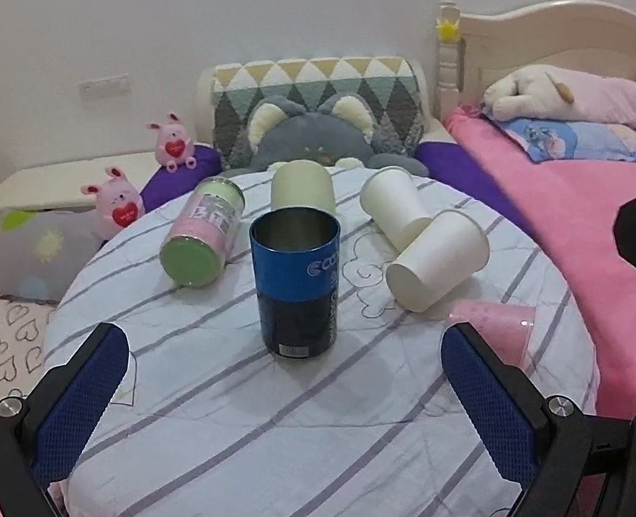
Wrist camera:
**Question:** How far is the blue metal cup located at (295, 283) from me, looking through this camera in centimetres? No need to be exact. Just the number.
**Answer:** 26

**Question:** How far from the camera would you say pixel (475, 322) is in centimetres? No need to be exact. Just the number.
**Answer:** 25

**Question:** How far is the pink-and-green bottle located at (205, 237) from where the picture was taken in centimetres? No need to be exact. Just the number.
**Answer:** 35

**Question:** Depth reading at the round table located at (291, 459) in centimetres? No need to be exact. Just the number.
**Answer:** 23

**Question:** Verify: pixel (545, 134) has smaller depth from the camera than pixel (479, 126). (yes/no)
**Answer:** Yes

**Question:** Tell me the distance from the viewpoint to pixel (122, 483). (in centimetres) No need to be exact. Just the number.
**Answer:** 20

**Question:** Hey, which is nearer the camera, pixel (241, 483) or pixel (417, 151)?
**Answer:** pixel (241, 483)

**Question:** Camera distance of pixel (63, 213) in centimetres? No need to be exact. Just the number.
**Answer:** 102

